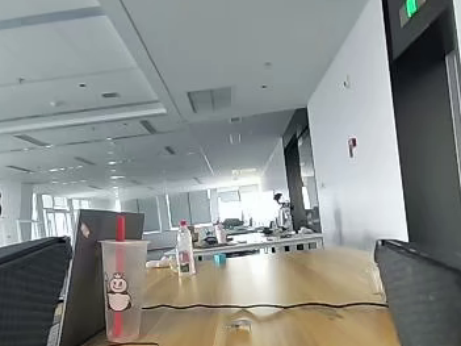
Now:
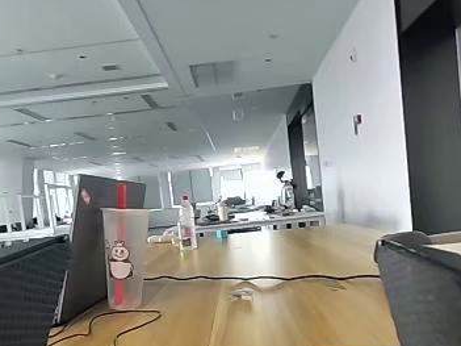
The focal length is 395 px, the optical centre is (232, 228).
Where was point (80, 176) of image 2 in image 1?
[80, 210]
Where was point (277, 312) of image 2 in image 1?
[275, 343]
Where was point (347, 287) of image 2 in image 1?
[344, 316]
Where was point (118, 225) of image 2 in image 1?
[117, 257]
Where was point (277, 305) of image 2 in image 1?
[275, 336]
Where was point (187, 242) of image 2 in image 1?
[185, 268]
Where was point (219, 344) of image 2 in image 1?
out of view
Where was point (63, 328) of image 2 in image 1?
out of view
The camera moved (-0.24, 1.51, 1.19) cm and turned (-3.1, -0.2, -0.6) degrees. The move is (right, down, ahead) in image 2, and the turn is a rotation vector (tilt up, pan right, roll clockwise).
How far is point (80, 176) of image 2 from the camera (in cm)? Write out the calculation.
In image 1: (80, 210)
Lens distortion: small
Corrected for the turn = (80, 210) rotated by (3.1, 0.2, 0.6) degrees = (81, 187)
Shift in y = 187 - 176 = 11 px
Pixels from centre = 187 - 228 = -41 px
Depth = (focal length * move down - pixels from centre * move ahead) / shift = (395 * 1.51 - (-41) * 1.19) / 11 = (596.45 - (-48.79)) / 11 = 645.24 / 11 = 58.7 cm
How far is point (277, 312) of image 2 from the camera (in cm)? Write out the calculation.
In image 1: (275, 343)
Lens distortion: small
Corrected for the turn = (275, 343) rotated by (3.1, 0.2, 0.6) degrees = (275, 321)
Shift in y = 321 - 312 = 9 px, too small to triangulate
Estimated depth ~ 57.4 cm
